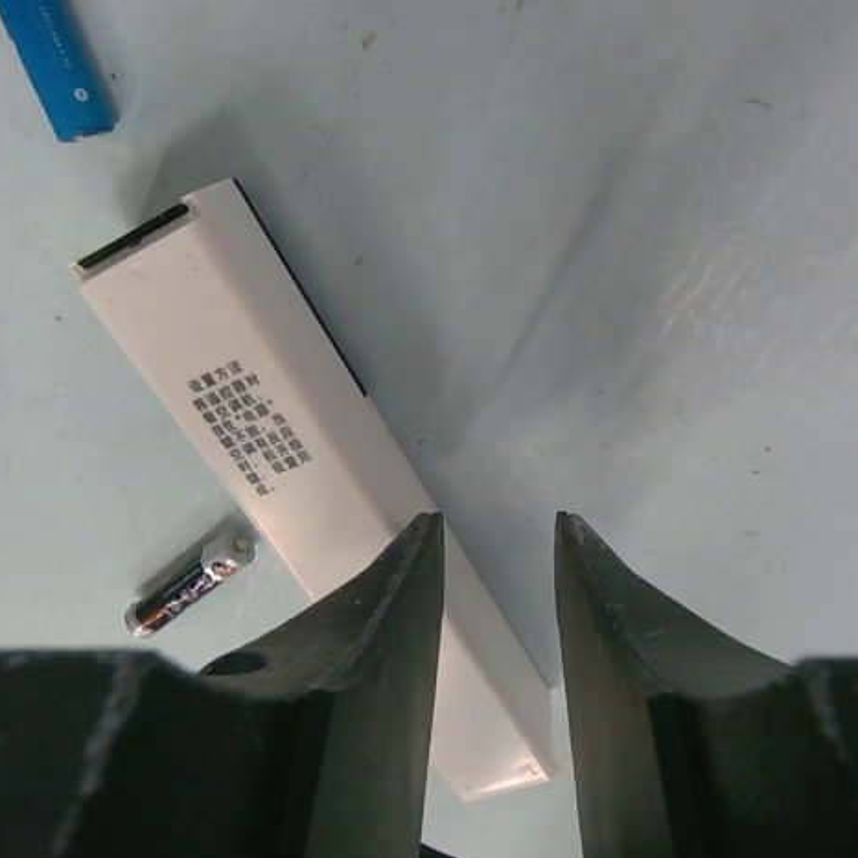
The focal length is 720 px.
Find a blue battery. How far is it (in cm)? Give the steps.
Pixel: (43, 28)
Opposite edges: (28, 77), (84, 50)
Apparent size = sqrt((84 - 28)^2 + (77 - 50)^2) = 62 px
True size ≈ 1.1 cm
Depth = focal length * true size / apparent size = 720 * 1.1 / 62 = 12.8 cm
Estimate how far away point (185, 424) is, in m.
0.137
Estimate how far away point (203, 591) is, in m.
0.183
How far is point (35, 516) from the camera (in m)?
0.185
